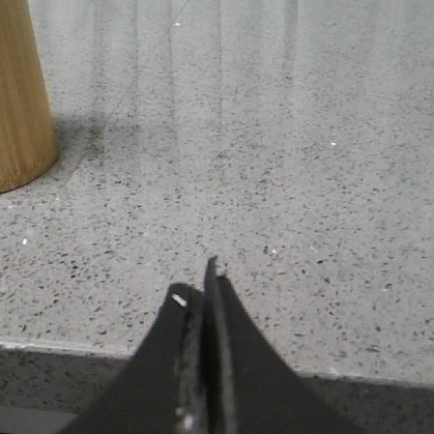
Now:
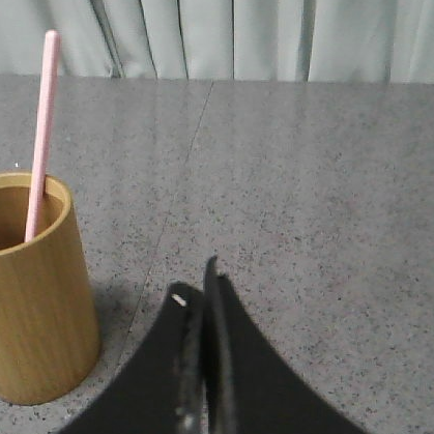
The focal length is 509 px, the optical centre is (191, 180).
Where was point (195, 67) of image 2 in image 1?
out of view
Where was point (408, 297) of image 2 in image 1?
[416, 112]
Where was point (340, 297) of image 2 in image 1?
[337, 115]
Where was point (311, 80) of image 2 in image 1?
out of view
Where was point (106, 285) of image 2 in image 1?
[68, 115]
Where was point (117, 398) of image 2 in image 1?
on the gripper
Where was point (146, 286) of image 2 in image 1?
[115, 114]
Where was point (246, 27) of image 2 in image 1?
out of view
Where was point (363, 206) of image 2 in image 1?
[361, 56]
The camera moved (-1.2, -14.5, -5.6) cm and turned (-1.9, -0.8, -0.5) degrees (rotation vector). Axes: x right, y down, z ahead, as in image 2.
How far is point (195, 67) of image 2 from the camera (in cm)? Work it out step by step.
Same point in image 1: out of view, so can't triangulate
Depth by eye ≈ 76.4 cm
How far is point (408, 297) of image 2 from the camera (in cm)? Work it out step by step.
Same point in image 1: (416, 112)
Lens distortion: small
Corrected for the turn = (416, 112) rotated by (1.9, 0.8, 0.5) degrees = (426, 96)
Shift in y = 96 - 297 = -201 px
Pixels from centre = 96 - 180 = -84 px
Depth = (focal length × move down - pixels from centre × move ahead) / shift = (509 × (-14.5) - (-84) × (-5.6)) / (-201) = (-7380.5 - 470.4) / (-201) = -7850.9 / (-201) = 39.1 cm
